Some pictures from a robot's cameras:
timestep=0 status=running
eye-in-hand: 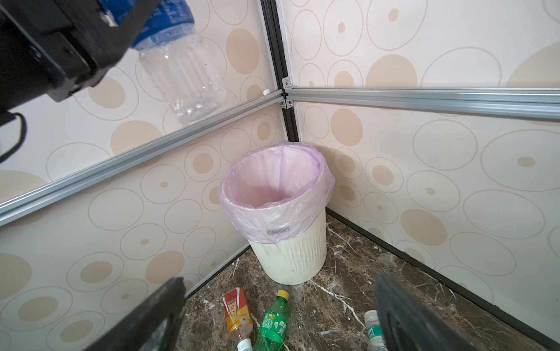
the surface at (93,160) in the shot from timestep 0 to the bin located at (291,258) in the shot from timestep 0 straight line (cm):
48.9
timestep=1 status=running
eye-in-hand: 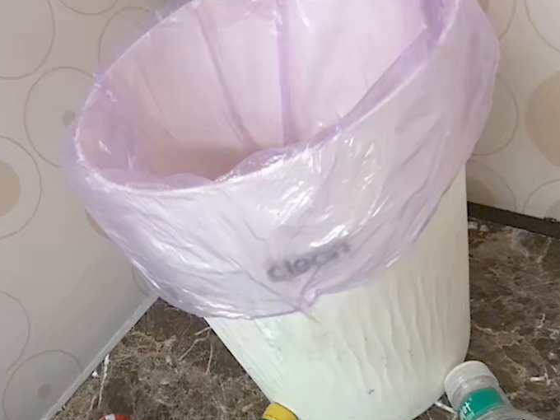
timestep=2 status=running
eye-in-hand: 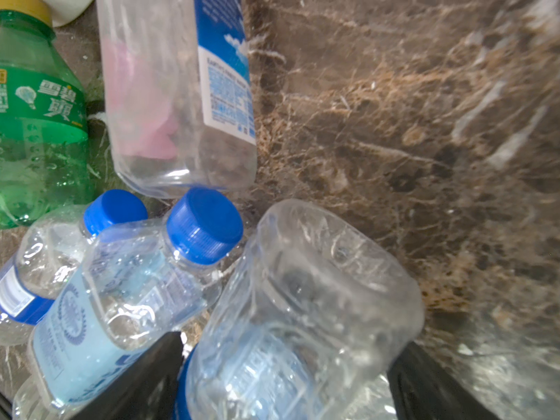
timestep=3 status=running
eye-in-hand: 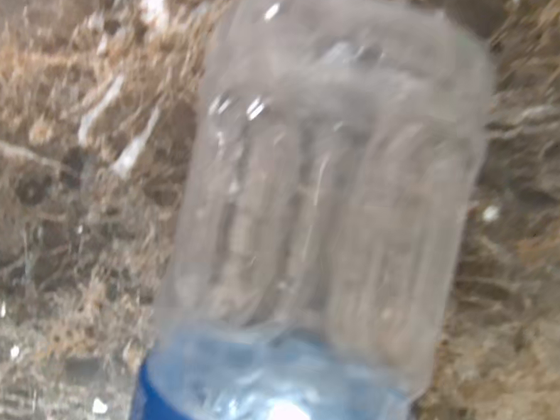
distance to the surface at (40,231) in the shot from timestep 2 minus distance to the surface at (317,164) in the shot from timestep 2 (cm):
3.3
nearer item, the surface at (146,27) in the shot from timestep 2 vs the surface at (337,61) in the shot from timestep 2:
surface at (146,27) in the shot from timestep 2
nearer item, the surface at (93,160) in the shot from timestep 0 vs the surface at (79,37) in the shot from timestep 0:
surface at (79,37) in the shot from timestep 0
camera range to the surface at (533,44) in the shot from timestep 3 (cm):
13.4
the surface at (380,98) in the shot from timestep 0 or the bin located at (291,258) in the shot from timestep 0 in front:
surface at (380,98) in the shot from timestep 0
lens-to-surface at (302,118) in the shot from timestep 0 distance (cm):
67.8
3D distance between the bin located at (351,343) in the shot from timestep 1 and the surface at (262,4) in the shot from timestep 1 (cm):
27.5
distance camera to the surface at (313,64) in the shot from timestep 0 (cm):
53.8
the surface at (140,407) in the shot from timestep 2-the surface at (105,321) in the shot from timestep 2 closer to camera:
surface at (140,407) in the shot from timestep 2
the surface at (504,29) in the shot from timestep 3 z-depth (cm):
13.5
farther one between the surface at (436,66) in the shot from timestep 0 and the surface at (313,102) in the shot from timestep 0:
surface at (313,102) in the shot from timestep 0
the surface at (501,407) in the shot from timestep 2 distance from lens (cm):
9.0
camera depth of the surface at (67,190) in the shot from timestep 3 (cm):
15.0
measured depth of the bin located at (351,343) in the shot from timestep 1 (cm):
37.8
